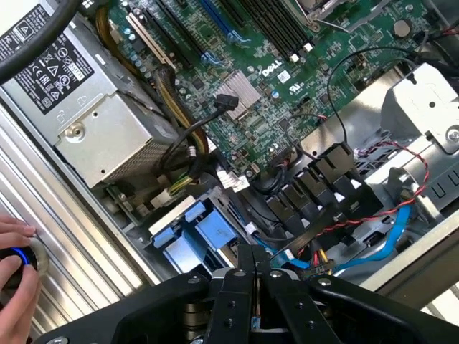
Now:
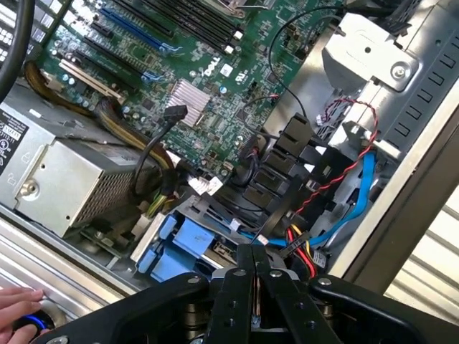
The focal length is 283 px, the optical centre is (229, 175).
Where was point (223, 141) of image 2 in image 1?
[258, 143]
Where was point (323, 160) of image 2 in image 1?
[354, 194]
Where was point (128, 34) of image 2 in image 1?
[201, 9]
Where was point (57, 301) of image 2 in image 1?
[45, 242]
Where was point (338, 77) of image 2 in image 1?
[392, 121]
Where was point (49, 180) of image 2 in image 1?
[97, 129]
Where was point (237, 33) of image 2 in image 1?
[308, 45]
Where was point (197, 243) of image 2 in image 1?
[218, 236]
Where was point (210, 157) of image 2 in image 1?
[241, 154]
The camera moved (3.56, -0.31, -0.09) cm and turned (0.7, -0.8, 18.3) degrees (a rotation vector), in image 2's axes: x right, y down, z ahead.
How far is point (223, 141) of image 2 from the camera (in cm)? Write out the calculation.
In image 1: (258, 143)
Lens distortion: small
Without the rotation = (258, 143) rotated by (-0.7, 0.8, -18.3) degrees = (251, 138)
Parallax in x = 251 - 223 = 28 px
Pixels from centre = 251 - 229 = 22 px
Depth = (focal length * move right - pixels from centre * move ahead) / parallax = (283 * 3.56 - 22 * (-0.09)) / 28 = (1007.48 - (-1.98)) / 28 = 1009.46 / 28 = 36.1 cm
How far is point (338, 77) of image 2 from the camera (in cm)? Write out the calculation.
In image 1: (392, 121)
Lens distortion: small
Without the rotation = (392, 121) rotated by (-0.7, 0.8, -18.3) degrees = (372, 75)
Parallax in x = 372 - 338 = 34 px
Pixels from centre = 372 - 229 = 143 px
Depth = (focal length * move right - pixels from centre * move ahead) / parallax = (283 * 3.56 - 143 * (-0.09)) / 34 = (1007.48 - (-12.87)) / 34 = 1020.35 / 34 = 30.0 cm
